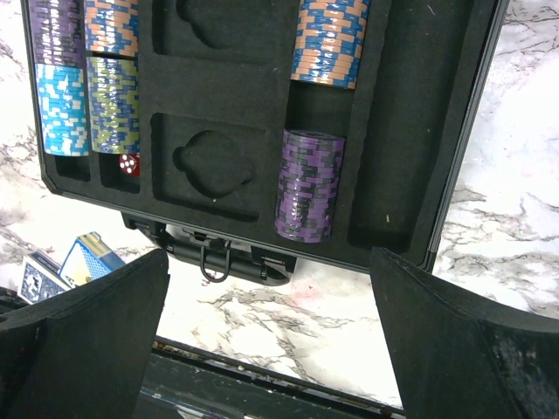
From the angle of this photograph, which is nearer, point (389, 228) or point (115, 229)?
point (389, 228)

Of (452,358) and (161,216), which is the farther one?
(161,216)

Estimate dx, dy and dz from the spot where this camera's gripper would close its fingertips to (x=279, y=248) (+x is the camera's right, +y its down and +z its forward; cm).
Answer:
(0.4, 0.7, 9.7)

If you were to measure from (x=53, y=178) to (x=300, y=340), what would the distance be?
0.889 ft

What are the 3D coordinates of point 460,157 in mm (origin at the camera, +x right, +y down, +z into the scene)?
(102, -31, 195)

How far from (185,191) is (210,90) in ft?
0.27

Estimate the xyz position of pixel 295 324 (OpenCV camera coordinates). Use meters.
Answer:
(0.013, 0.107, 0.326)

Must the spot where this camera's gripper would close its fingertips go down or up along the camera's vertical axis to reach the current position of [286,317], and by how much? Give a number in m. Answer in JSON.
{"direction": "down", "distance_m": 0.081}

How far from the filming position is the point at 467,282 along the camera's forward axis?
26.4 centimetres

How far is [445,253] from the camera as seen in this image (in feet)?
0.86

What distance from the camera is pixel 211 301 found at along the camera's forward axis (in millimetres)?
351

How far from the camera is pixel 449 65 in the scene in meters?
0.20

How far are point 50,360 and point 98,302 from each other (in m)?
0.02

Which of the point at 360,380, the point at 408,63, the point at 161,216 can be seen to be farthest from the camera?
the point at 360,380

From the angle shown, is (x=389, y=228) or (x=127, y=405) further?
(x=389, y=228)

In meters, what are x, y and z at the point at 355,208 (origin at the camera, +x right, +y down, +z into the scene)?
(0.049, -0.003, 0.232)

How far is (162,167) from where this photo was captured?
270 millimetres

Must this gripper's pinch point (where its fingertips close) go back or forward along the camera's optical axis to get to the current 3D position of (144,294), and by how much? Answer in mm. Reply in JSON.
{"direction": "back", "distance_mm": 27}

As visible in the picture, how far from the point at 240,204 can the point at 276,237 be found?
39 mm

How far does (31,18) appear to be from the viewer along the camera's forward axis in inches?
9.60

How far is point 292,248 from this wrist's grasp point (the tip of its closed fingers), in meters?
0.10

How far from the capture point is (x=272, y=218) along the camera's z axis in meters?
0.24

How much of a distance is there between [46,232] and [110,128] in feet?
0.78

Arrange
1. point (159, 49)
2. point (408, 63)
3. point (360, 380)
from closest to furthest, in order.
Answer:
point (408, 63), point (159, 49), point (360, 380)

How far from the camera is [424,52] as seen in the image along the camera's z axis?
0.20 m

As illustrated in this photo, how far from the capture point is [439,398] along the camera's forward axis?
3.30 inches

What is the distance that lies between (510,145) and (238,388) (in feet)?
1.14
